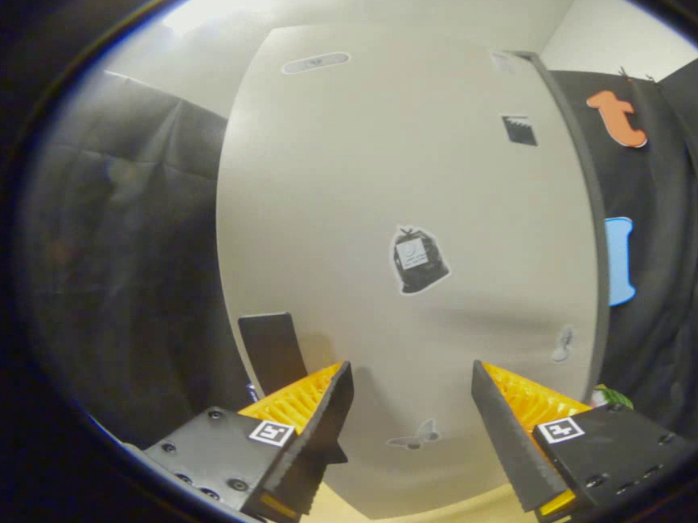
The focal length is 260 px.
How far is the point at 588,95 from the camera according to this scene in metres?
0.392

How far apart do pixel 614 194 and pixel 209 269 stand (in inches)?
49.93

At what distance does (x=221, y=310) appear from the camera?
804 millimetres

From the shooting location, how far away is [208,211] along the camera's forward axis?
81.7 cm

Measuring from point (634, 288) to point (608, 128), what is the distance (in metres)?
0.576

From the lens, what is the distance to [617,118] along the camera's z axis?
349 mm

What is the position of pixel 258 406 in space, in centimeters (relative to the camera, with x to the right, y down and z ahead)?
(-4.5, 7.1, 9.6)

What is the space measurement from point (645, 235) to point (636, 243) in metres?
0.045

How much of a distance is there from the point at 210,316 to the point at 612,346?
1281 mm

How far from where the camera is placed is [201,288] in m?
0.749

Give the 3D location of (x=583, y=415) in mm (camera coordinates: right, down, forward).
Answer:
(75, 65, 48)

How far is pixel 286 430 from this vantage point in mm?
73

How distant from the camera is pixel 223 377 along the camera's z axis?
0.714m

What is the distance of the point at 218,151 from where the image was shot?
848 millimetres

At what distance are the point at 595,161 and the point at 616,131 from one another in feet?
0.547

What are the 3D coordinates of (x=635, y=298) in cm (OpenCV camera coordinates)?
(80.4, 13.1, 40.8)

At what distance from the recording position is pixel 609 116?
367 mm
